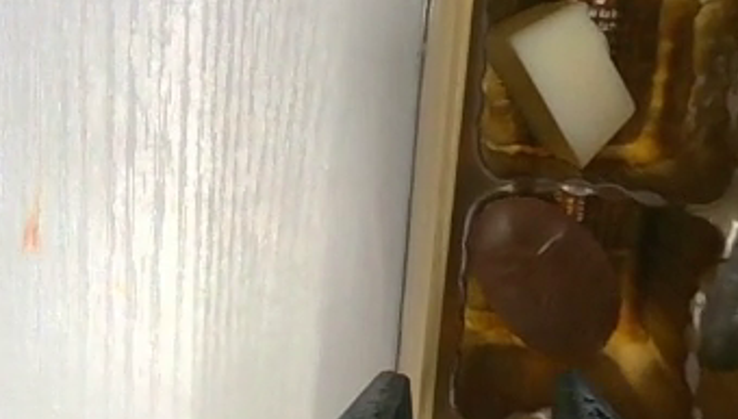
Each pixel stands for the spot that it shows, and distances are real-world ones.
Give an estimate of the distance between point (671, 305) and point (259, 109).
9.1 centimetres
Give an estimate of the distance between point (341, 389) and point (51, 3).
9.9 centimetres
Give an estimate of the distance between point (235, 14) and point (511, 218).
6.8 centimetres
What depth does the camera see point (671, 305) at?
17.4 centimetres
